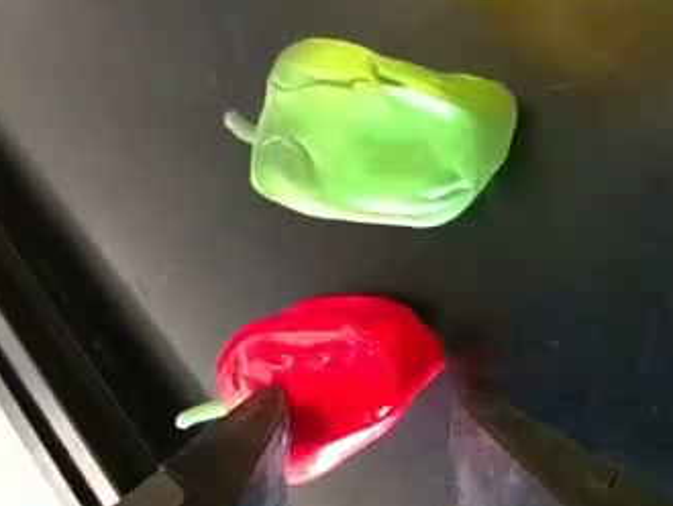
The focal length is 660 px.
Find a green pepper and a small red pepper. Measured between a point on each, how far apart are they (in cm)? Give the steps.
Green pepper: pixel (380, 129), depth: about 8.4 cm
Small red pepper: pixel (333, 366), depth: about 10.0 cm
Gap across the image: about 3.2 cm
Depth gap = 10.0 - 8.4 = 1.6 cm
Total distance = sqrt(gap across the image^2 + depth gap^2) = sqrt(3.2^2 + 1.6^2) = 3.6 cm
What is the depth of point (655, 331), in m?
0.089
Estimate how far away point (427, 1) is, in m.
0.098
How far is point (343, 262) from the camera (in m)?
0.114
